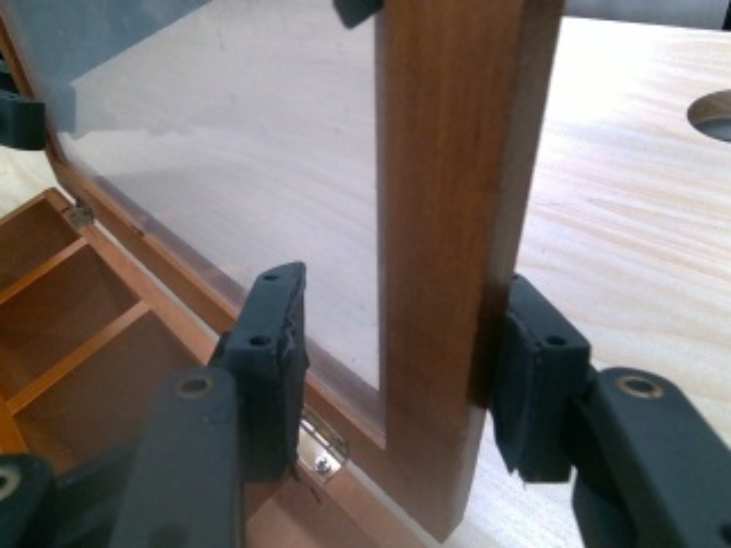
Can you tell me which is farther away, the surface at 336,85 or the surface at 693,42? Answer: the surface at 693,42
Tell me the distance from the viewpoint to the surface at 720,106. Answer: 10.6 inches
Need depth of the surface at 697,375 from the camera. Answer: 7.0 inches
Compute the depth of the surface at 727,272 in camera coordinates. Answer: 8.0 inches
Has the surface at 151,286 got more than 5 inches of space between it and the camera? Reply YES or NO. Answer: YES
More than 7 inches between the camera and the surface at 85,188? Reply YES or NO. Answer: YES
